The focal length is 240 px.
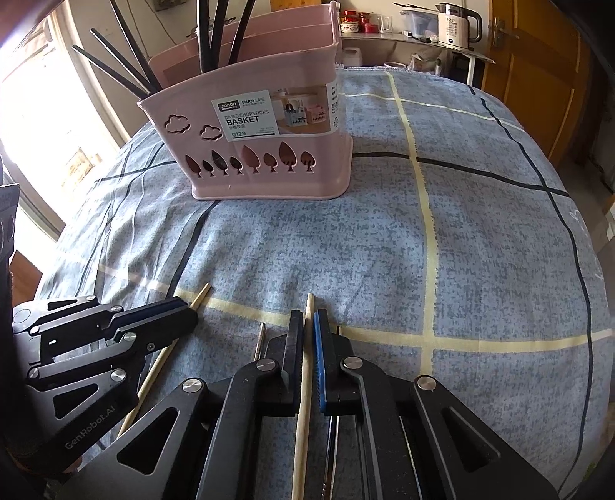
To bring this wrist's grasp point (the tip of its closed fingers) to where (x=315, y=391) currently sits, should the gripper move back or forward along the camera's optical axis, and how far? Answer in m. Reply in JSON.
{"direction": "back", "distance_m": 0.023}

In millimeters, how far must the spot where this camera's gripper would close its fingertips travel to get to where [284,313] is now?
14

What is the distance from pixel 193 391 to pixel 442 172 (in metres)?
0.22

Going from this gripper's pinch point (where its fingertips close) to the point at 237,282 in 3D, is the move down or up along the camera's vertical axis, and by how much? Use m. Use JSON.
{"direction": "up", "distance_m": 0.021}

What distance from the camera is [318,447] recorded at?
9.0 centimetres

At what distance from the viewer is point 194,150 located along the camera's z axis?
0.512 ft

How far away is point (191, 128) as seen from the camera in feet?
0.45

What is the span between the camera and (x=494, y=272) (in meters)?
0.12

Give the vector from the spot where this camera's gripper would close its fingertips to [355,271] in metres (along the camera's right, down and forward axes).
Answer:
(0.028, -0.029, 0.007)

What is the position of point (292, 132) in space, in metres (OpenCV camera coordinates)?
(-0.008, -0.078, 0.132)

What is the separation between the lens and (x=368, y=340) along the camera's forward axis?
11.4 centimetres

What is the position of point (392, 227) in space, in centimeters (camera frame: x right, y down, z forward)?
(5.6, -2.0, 14.6)

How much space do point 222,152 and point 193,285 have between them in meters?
0.10

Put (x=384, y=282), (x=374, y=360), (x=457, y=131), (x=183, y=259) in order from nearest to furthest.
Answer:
(x=374, y=360), (x=384, y=282), (x=183, y=259), (x=457, y=131)

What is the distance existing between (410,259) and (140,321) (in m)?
0.16

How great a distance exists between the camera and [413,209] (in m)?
0.15

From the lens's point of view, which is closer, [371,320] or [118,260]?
[371,320]

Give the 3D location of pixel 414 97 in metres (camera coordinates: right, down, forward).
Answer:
(0.155, -0.230, 0.255)

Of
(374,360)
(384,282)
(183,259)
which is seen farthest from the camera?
(183,259)

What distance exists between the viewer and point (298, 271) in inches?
5.63

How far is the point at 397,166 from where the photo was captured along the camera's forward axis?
6.98 inches

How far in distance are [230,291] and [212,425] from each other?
0.09 m

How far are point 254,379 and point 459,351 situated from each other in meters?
0.10

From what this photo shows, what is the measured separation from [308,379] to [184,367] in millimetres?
78

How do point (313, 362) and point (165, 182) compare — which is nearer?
point (313, 362)

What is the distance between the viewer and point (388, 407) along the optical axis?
55 mm
